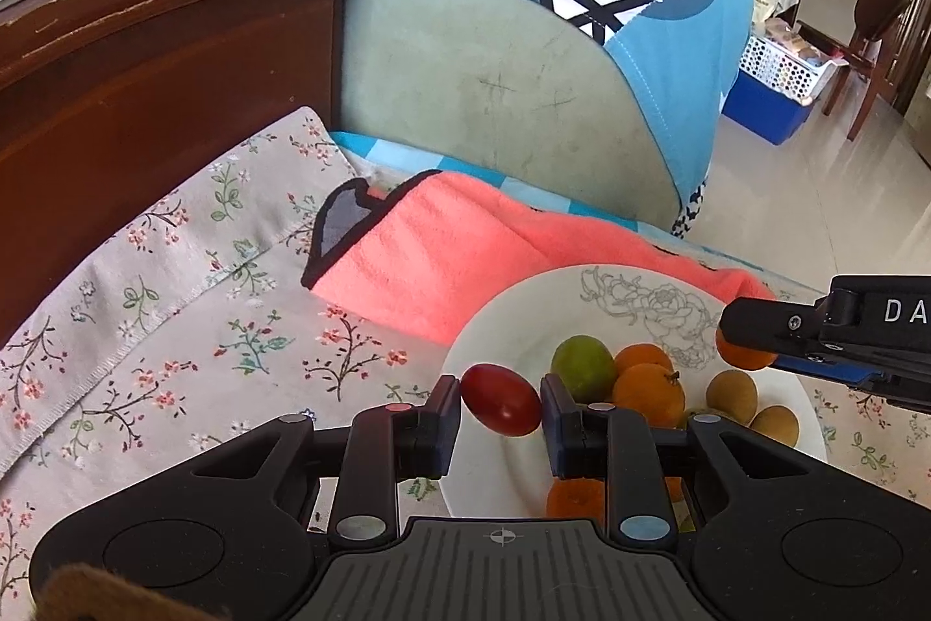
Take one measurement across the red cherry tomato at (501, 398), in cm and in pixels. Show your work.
Physical span ≈ 1.8 cm
Edge pixels: (482, 423), (520, 375)
Apparent span = √((520 − 482)² + (423 − 375)²) = 61 px
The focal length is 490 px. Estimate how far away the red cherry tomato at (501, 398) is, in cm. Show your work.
Distance = focal length × physical span / apparent span = 490 × 1.8 / 61 = 14.5 cm
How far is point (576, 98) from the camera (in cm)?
34.1
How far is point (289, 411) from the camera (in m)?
0.200
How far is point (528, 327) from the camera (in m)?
0.243
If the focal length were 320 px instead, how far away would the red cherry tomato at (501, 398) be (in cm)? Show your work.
Distance = focal length × physical span / apparent span = 320 × 1.8 / 61 = 9.4 cm
